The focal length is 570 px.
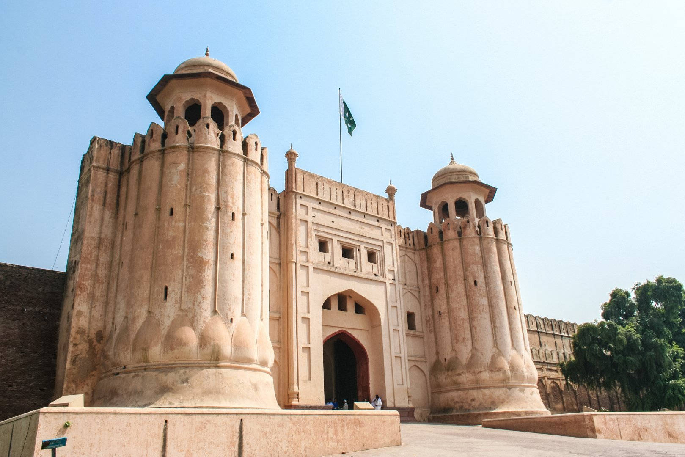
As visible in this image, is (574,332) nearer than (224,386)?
No

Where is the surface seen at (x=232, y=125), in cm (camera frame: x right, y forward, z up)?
(-325, 1702, 304)

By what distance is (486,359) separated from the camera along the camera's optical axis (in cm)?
2173

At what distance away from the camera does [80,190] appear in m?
17.5

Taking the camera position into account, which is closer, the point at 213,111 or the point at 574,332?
the point at 213,111

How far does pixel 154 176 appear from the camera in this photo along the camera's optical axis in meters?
15.9

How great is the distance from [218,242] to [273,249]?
4.61 metres

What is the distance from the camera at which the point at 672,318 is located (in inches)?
1136

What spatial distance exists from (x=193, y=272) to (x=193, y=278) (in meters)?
0.17

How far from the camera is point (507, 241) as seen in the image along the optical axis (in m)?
24.7

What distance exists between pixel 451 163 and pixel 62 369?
1819 cm

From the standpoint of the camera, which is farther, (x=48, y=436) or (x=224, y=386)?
(x=224, y=386)

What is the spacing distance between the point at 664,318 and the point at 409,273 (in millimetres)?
14582

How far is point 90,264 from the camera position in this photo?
15.7m

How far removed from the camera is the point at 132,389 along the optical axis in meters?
13.4

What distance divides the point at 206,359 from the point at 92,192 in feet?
20.8

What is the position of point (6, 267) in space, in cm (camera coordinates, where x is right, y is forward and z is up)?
(-909, 1553, -105)

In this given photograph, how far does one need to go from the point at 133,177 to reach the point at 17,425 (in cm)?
858

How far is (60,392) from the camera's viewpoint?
14500 millimetres

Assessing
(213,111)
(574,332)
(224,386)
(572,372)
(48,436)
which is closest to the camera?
(48,436)

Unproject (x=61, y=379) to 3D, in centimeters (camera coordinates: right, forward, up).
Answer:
(-711, 1455, -382)

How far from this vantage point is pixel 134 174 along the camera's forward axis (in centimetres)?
1653

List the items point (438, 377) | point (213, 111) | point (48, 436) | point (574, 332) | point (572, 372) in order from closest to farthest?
point (48, 436), point (213, 111), point (438, 377), point (572, 372), point (574, 332)
